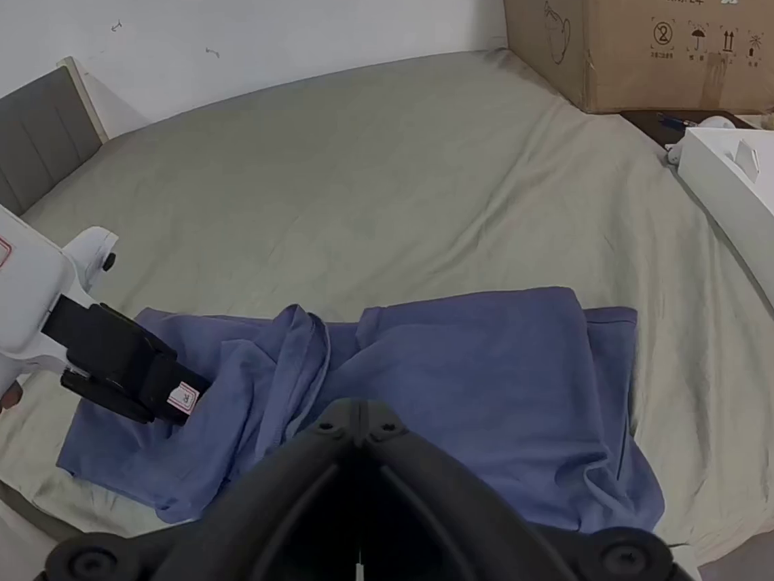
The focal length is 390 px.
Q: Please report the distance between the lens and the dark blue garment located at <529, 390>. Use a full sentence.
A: The dark blue garment located at <529, 390> is at a depth of 200 millimetres.
